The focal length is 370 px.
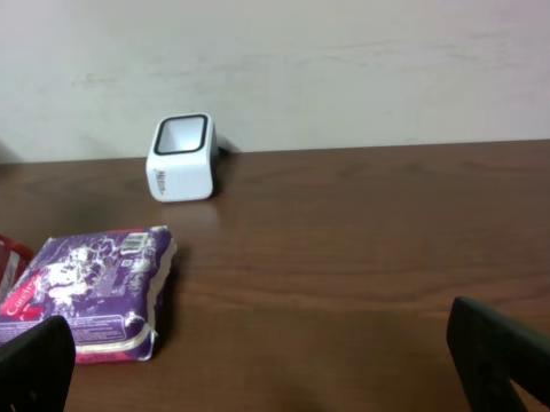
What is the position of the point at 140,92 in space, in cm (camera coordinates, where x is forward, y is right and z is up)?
(60.1, -22.4, 18.9)

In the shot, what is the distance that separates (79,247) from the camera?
0.331 m

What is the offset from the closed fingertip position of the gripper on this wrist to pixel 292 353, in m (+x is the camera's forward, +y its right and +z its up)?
(0.193, 0.020, -0.079)

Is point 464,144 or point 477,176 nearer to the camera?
point 477,176

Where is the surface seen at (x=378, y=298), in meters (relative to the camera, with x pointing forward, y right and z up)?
(0.328, 0.089, -0.080)

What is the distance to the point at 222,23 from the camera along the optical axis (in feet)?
1.743

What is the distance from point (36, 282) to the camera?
0.968ft

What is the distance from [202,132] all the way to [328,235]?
23.4 cm

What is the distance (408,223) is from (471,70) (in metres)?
0.264

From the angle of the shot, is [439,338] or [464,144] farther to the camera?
[464,144]

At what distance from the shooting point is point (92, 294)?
0.276m

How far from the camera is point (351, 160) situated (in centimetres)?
56.4

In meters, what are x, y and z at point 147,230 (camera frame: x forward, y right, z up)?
(0.353, -0.124, -0.024)

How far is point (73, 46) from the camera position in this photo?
574mm

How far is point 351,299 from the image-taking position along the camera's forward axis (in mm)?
330

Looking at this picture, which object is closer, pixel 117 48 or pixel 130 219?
pixel 130 219

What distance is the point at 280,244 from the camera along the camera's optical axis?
1.338ft

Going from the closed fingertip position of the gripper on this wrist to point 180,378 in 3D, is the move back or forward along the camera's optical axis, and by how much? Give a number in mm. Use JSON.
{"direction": "forward", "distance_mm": 182}

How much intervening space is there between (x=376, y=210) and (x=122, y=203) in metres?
0.350

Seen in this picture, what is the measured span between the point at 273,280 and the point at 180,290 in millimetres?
91

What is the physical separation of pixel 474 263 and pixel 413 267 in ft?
0.181

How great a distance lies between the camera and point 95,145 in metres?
0.668

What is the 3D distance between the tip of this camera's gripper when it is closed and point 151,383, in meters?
0.224

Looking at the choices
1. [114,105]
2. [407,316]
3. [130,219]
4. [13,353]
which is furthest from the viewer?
[114,105]

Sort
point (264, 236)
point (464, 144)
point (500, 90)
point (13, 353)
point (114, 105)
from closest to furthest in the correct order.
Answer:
point (13, 353)
point (264, 236)
point (500, 90)
point (464, 144)
point (114, 105)

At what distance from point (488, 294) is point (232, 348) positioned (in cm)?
21.7

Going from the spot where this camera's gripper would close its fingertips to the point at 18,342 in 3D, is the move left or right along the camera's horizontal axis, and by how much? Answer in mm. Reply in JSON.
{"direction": "left", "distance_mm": 47}
